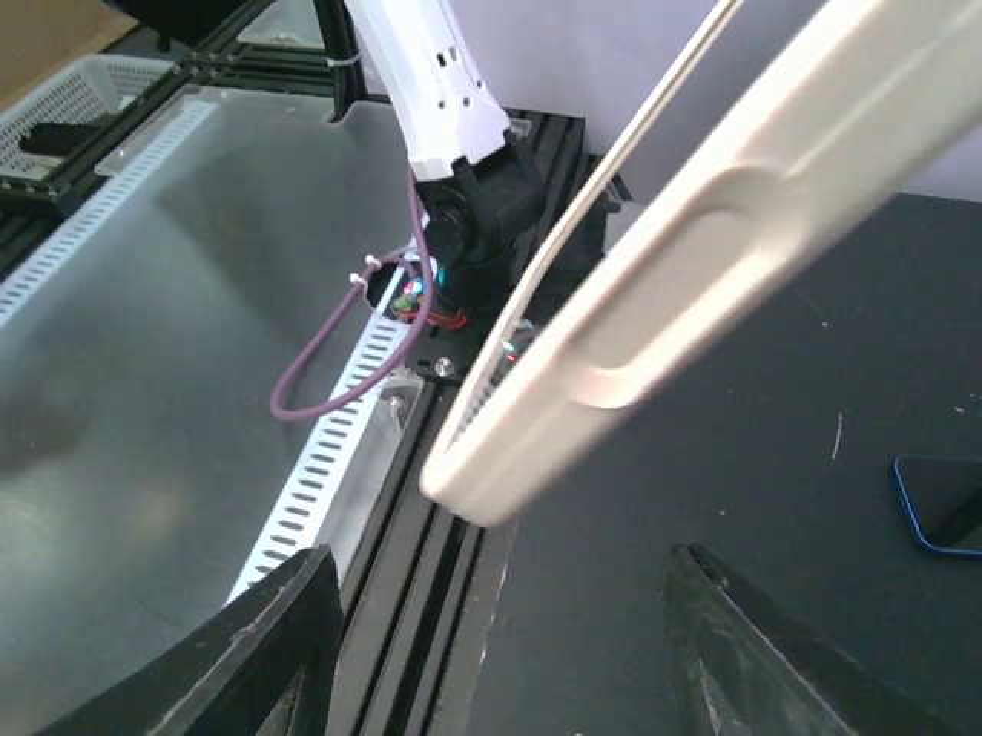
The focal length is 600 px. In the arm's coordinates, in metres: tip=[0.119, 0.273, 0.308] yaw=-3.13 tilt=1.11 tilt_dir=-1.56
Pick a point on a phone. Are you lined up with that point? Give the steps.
Phone: pixel (939, 489)
Where the gripper would land, going straight down: (502, 578)
Error right in the picture ~ 0.306 m
Error up in the picture ~ 0.157 m
Picture right, in the arm's axes = (cos(yaw), sin(yaw)) = (cos(-3.13), sin(-3.13)) = (-1.000, -0.012)
Picture up, in the arm's axes = (-sin(yaw), cos(yaw)) = (0.012, -1.000)
Move = error right * picture right + error up * picture up = 0.306 * (-1.000, -0.012) + 0.157 * (0.012, -1.000) = (-0.304, -0.161) m
Target = tip + move = (0.119, 0.273) + (-0.304, -0.161) = (-0.185, 0.112) m
Length of the move = sqrt((-0.304)**2 + (-0.161)**2) = 0.344 m
Lined up (within 0.02 m)? 0.344 >= 0.02, so no
